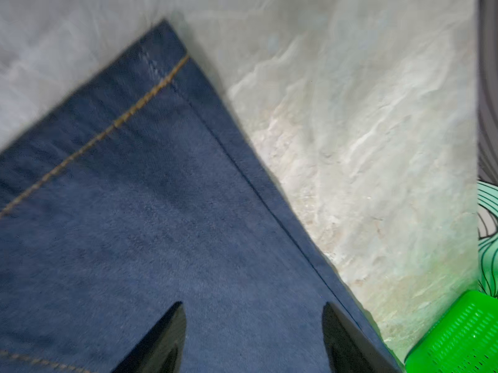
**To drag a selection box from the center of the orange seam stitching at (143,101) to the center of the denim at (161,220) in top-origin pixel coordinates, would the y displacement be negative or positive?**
Positive

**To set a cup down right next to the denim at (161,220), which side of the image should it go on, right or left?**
Left

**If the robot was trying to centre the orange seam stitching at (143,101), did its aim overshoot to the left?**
No

